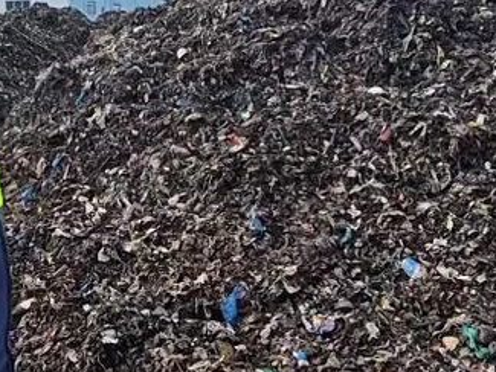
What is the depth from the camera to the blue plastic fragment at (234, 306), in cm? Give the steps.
Edges: (241, 284), (231, 328)
Real span across the view ≈ 20.8 cm
Span in the image = sqrt((241 - 231)^2 + (328 - 284)^2) = 45 px
Focal length ≈ 880 px
Depth = focal length * real span / span in the image = 880 * 20.8 / 45 = 406.8 cm
